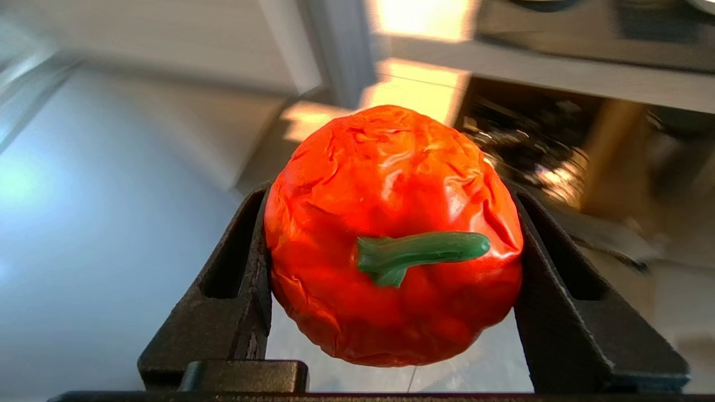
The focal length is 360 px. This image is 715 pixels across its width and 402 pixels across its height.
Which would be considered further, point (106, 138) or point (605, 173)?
point (605, 173)

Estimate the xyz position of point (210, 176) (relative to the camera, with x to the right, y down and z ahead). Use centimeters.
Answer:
(-41.1, -6.9, 100.7)

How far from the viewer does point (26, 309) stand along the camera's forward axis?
2.102 ft

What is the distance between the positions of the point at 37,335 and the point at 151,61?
0.596 m

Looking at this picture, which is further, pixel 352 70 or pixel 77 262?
pixel 77 262

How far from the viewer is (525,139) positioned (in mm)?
1188

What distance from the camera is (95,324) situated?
0.755 metres

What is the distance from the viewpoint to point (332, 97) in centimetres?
37.7

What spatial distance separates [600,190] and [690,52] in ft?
2.469

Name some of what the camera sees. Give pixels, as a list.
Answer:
- round orange-red fruit [390,234]

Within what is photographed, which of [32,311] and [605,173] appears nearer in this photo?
[32,311]

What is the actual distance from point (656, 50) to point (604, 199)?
0.731 m

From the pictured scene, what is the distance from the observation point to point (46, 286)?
2.172 ft

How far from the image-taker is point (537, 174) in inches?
45.61

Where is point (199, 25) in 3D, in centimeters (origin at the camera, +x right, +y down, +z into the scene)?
(-15.2, -16.8, 34.4)

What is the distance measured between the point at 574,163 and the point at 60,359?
1.421 metres

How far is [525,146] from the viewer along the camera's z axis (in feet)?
3.858

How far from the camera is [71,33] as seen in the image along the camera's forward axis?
0.424 meters
